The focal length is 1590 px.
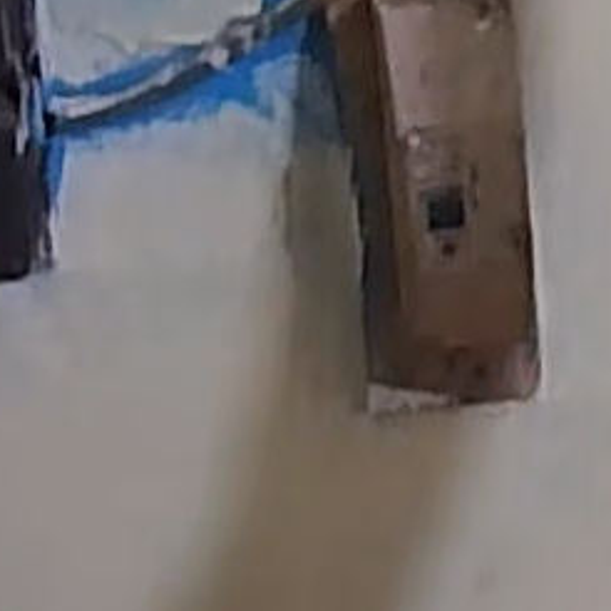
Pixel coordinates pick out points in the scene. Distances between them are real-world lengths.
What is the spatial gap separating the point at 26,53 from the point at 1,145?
0.123 feet

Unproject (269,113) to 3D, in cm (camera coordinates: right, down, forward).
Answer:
(-1.3, -6.9, 57.1)

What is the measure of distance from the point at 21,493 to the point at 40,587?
0.125ft

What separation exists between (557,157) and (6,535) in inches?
10.02

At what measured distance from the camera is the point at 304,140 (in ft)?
1.887

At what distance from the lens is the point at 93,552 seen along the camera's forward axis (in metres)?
0.616

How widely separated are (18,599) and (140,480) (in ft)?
0.231

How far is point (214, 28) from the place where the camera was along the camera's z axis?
1.842ft

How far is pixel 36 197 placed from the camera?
571 millimetres

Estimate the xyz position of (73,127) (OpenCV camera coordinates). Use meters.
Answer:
(-0.084, -0.064, 0.573)

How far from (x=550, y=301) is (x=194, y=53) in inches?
6.20

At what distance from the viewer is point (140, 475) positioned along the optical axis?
60.7 cm

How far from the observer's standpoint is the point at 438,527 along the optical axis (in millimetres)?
619

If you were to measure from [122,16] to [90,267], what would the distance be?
9.4 centimetres

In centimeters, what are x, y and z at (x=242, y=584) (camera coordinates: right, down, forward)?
(-2.4, 10.6, 62.1)

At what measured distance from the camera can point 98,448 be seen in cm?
60.7

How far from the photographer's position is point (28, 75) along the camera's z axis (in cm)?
55.9

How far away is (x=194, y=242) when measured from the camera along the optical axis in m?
0.585
